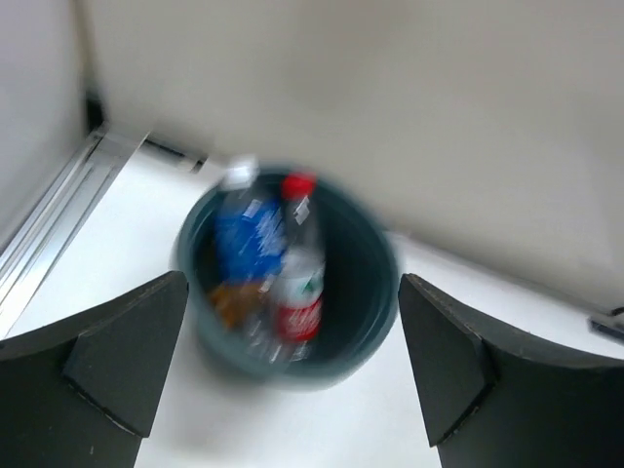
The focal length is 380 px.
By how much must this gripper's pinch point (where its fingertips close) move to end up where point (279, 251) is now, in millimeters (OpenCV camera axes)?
(-21, -3, 246)

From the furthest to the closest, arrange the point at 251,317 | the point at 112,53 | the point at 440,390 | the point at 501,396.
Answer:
the point at 112,53
the point at 251,317
the point at 440,390
the point at 501,396

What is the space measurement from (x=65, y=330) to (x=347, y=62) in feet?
1.627

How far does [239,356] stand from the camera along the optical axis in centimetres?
31.7

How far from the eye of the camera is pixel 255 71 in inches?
21.31

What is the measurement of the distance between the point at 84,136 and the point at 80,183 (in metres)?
0.104

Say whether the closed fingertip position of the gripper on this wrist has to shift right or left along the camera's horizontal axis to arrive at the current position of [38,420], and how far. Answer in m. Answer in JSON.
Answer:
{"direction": "left", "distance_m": 0.044}

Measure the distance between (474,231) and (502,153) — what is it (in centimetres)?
20.3

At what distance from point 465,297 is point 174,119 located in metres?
0.630

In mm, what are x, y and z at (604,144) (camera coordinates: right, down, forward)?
(412, -128, 521)

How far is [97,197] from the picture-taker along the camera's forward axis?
617mm

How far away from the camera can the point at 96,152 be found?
0.661 meters

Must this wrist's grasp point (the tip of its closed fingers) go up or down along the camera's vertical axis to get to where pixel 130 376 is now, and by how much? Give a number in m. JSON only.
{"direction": "down", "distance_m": 0.021}

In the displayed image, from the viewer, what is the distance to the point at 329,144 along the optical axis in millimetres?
630

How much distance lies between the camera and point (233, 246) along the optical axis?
1.228 ft

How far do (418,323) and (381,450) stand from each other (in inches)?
20.45

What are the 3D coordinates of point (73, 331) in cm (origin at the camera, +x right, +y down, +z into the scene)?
(-5.3, 2.1, 8.6)

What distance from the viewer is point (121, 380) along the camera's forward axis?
0.099 m

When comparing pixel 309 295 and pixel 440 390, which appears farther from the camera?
pixel 309 295

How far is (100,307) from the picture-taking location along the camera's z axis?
0.105 m

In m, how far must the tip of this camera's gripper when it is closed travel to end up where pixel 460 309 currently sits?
0.066

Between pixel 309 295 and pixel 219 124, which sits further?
pixel 219 124

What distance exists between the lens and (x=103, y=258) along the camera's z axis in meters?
0.559

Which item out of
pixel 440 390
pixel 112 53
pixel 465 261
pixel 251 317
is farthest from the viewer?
pixel 465 261

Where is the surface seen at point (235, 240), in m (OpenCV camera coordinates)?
(-0.067, 0.003, 0.373)

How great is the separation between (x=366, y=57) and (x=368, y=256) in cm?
25.8

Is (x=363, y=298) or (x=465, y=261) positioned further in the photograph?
(x=465, y=261)
